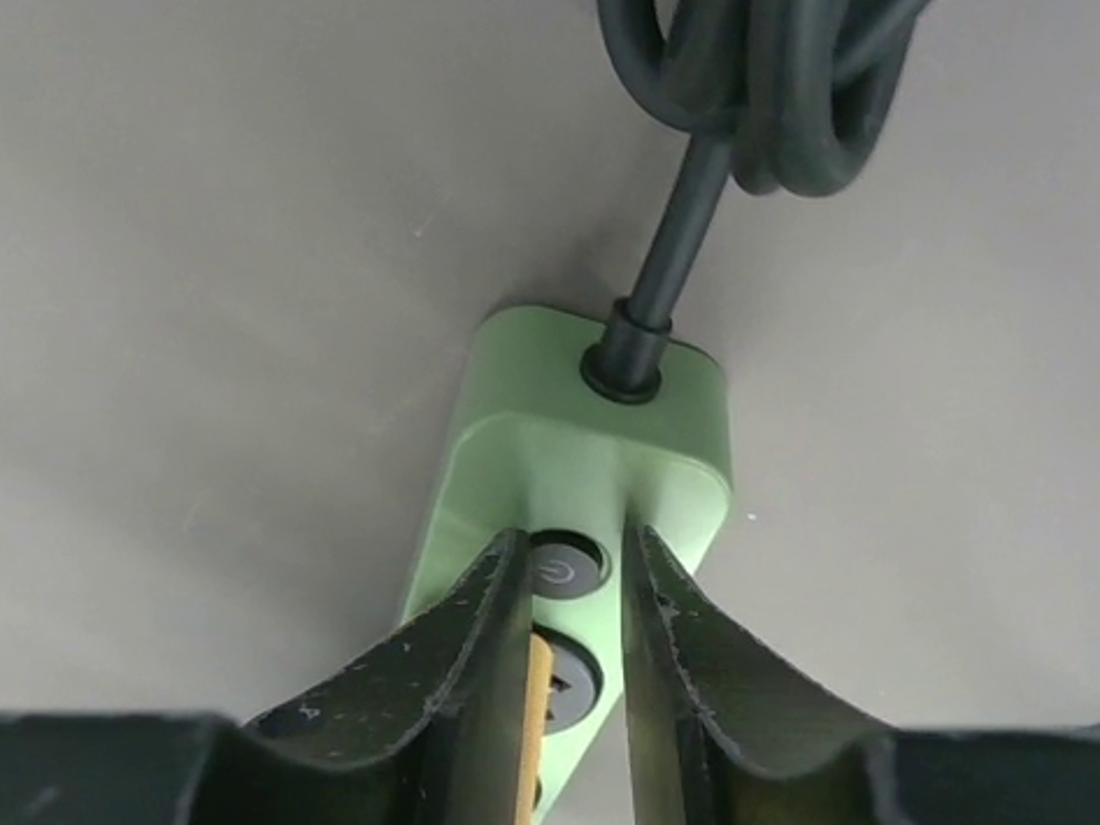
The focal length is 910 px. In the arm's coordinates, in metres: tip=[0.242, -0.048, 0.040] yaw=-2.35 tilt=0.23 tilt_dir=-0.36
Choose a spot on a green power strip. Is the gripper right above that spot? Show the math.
Green power strip: at (547, 458)
Spot straight below the gripper: (574, 542)
Error right in the picture ≈ -0.004 m
Error up in the picture ≈ 0.017 m
Picture right, in the arm's axes = (cos(yaw), sin(yaw)) = (cos(-2.35), sin(-2.35)) = (-0.703, -0.711)
Picture up, in the arm's axes = (-sin(yaw), cos(yaw)) = (0.711, -0.703)
Move = error right × picture right + error up × picture up = -0.004 × (-0.703, -0.711) + 0.017 × (0.711, -0.703) = (0.015, -0.009) m
Goal = tip + move = (0.242, -0.048) + (0.015, -0.009) = (0.257, -0.057) m
Length of the move = √(0.015² + (-0.009)²) = 0.017 m
Lined up (within 0.02 m)? 0.017 < 0.02, so yes
